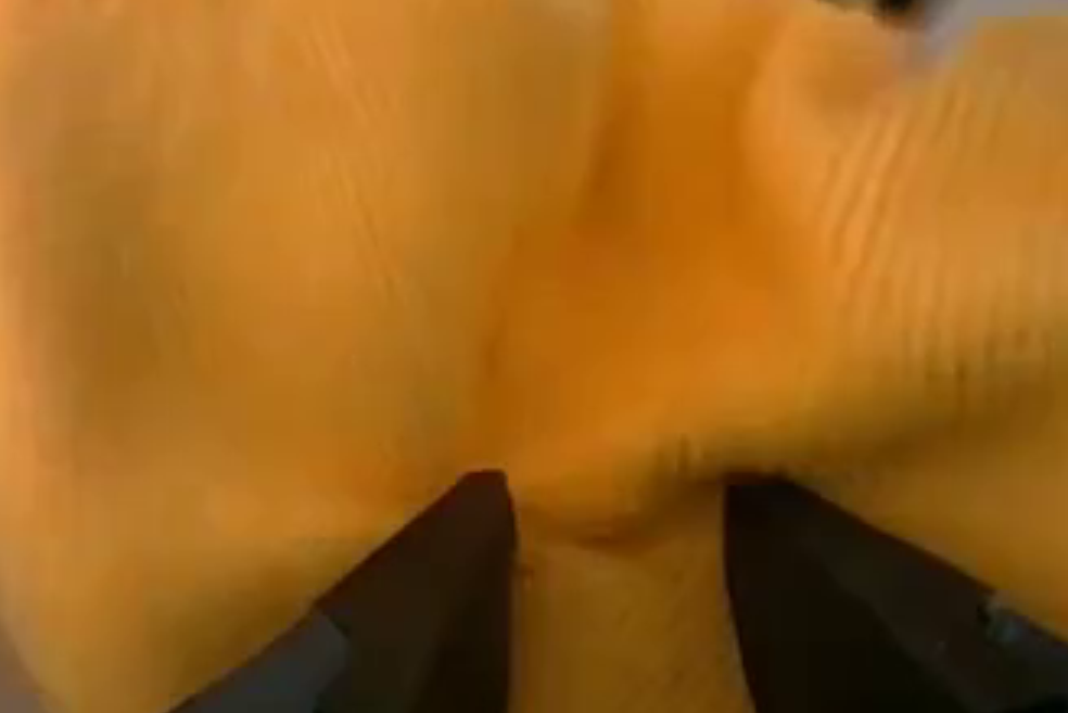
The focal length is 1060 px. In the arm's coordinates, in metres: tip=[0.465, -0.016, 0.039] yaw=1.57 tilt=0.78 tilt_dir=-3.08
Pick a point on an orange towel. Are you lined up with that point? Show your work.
Orange towel: at (604, 421)
Going straight down, the gripper lands at: (614, 536)
Gap right in the image ≈ -0.001 m
Gap up in the image ≈ 0.011 m
Image right, in the arm's axes = (cos(yaw), sin(yaw)) = (cos(1.57), sin(1.57)) = (0.001, 1.000)
Image up, in the arm's axes = (-sin(yaw), cos(yaw)) = (-1.000, 0.001)
Move = gap right × image right + gap up × image up = -0.001 × (0.001, 1.000) + 0.011 × (-1.000, 0.001) = (-0.011, -0.001) m
Goal = tip + move = (0.465, -0.016) + (-0.011, -0.001) = (0.454, -0.017) m
Length of the move = √((-0.011)² + (-0.001)²) = 0.011 m
Lined up (within 0.02 m)? 0.011 < 0.02, so yes
